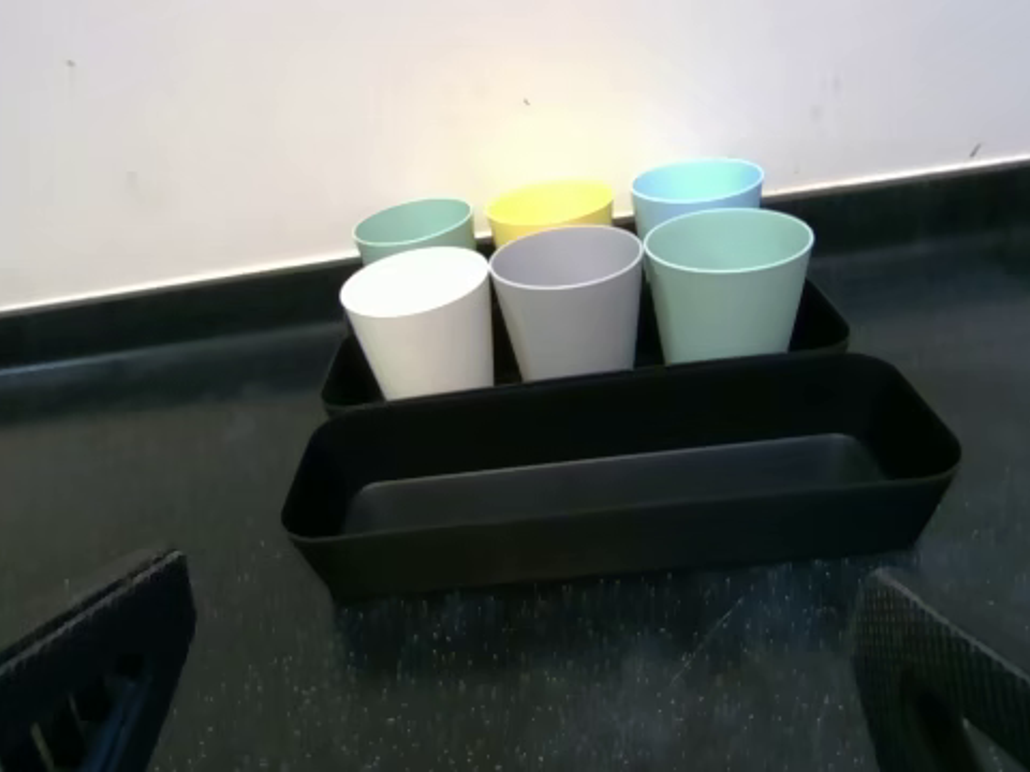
Question: So how long's the black tray seen at (x=760, y=459)? Roughly is fine.
Answer: About 27 centimetres, I think.

Question: In this picture, how far from the camera is the black tray seen at (x=760, y=459)? Roughly is fine.
Answer: Approximately 32 centimetres.

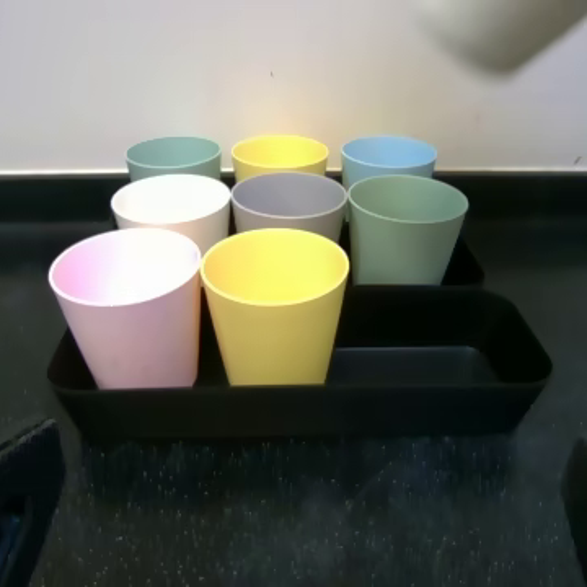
Question: In this picture, how far from the camera is the white cup seen at (x=175, y=203)? Roughly is fine.
Answer: Approximately 35 centimetres.

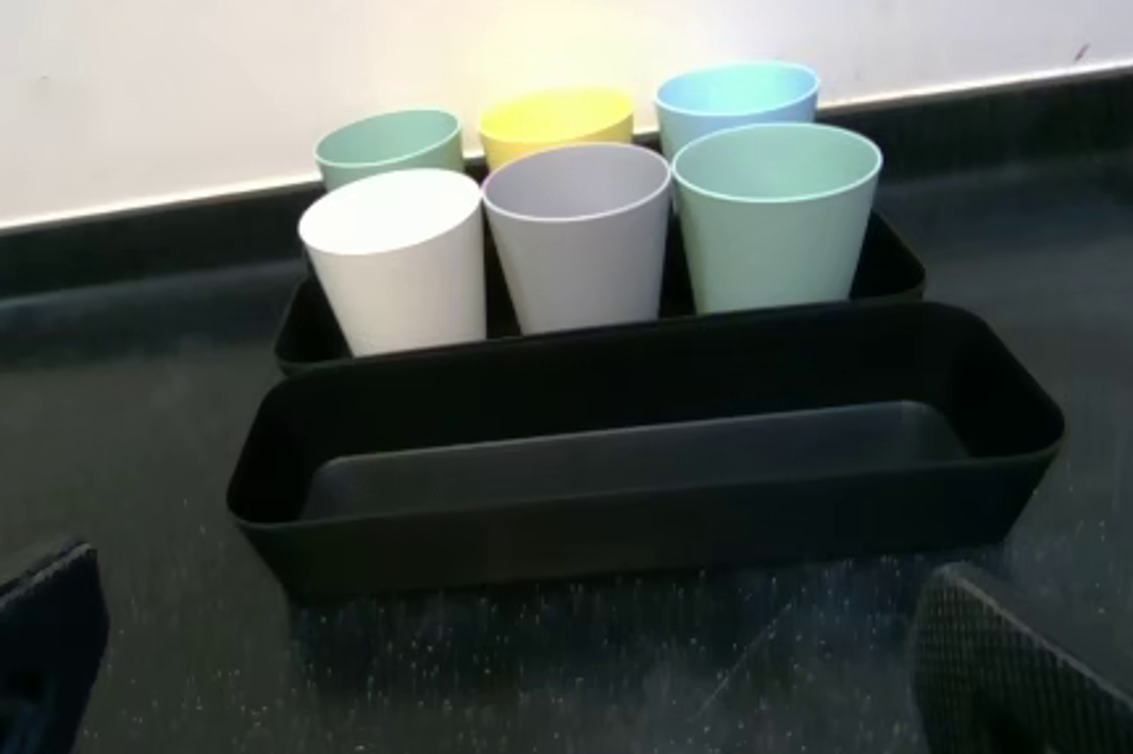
Question: In this picture, how far from the camera is the yellow cup seen at (x=566, y=114)? Roughly is fine.
Answer: Approximately 44 centimetres.

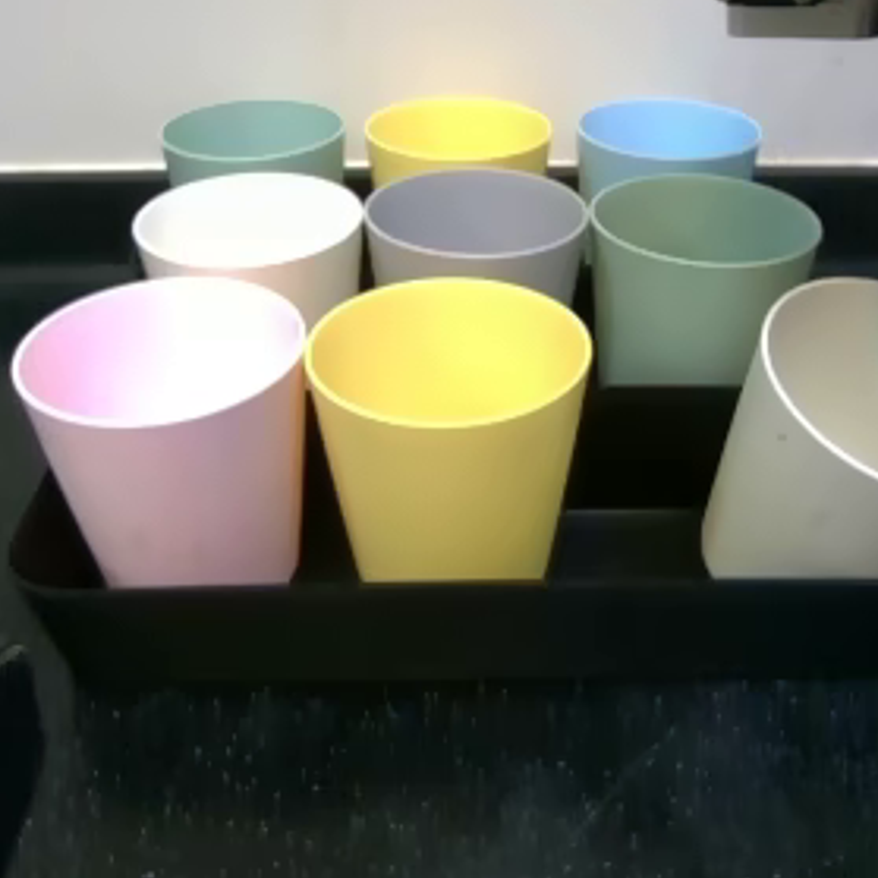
Question: In this picture, how far from the camera is the black tray seen at (x=627, y=618)? Roughly is fine.
Answer: Approximately 27 centimetres.

